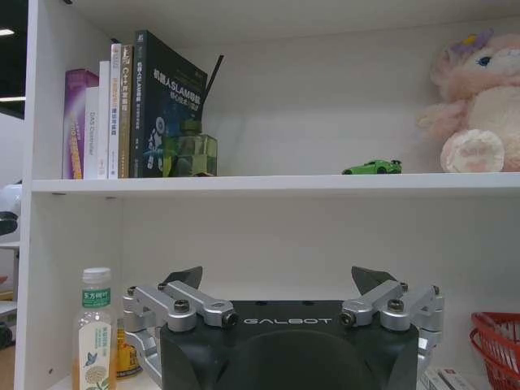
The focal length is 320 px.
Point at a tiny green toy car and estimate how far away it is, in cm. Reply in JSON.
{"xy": [382, 166], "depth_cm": 42.9}
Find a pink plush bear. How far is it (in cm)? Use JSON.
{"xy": [475, 73], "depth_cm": 51.5}
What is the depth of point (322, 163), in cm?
64.9
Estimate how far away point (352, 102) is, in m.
0.64
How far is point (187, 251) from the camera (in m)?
0.70
